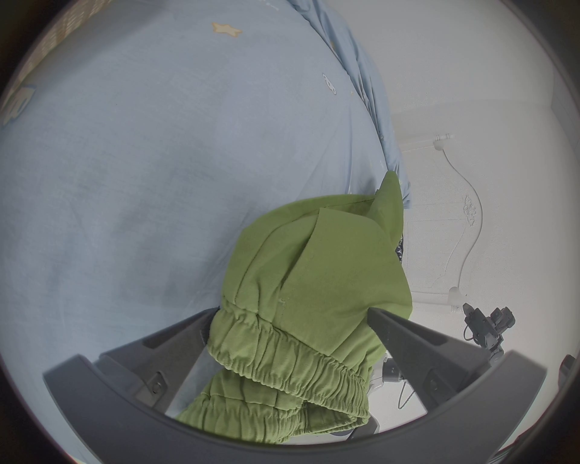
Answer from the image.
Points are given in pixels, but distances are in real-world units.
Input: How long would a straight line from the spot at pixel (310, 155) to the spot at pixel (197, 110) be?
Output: 12.6 centimetres
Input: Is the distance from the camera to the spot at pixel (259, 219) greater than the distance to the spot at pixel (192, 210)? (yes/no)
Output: yes
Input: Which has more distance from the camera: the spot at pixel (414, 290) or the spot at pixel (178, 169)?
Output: the spot at pixel (414, 290)
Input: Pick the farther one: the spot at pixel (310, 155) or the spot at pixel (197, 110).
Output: the spot at pixel (310, 155)
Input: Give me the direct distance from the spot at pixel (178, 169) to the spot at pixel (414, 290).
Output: 138.0 centimetres
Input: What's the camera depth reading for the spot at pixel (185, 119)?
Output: 7.4 centimetres
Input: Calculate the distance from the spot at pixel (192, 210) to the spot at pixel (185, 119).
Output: 6.0 centimetres
